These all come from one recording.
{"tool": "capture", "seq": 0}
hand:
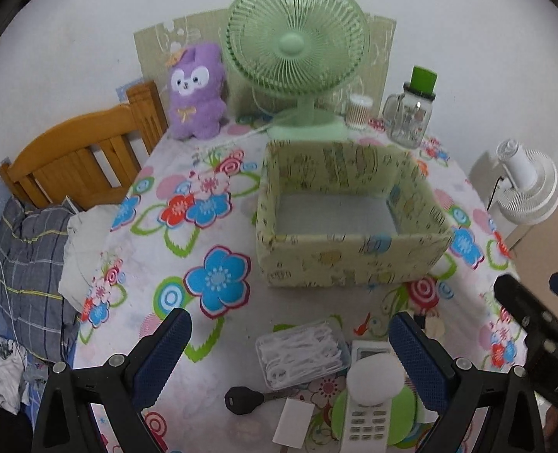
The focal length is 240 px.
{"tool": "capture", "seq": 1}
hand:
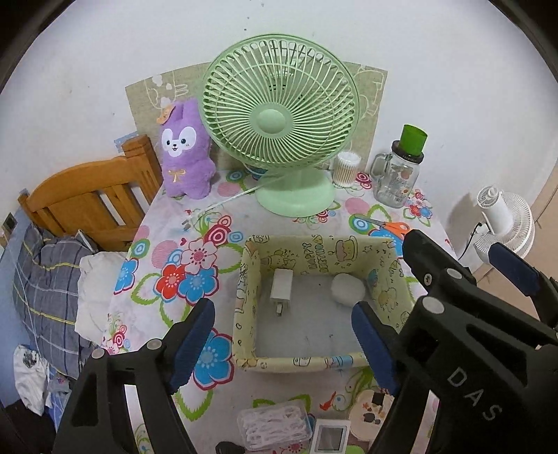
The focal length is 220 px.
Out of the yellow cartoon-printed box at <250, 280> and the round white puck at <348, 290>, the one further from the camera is the round white puck.
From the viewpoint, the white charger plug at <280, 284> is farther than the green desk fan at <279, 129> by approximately 4 cm.
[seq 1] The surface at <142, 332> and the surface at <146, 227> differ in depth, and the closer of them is the surface at <142, 332>.
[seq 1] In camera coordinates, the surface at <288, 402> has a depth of 22 cm.
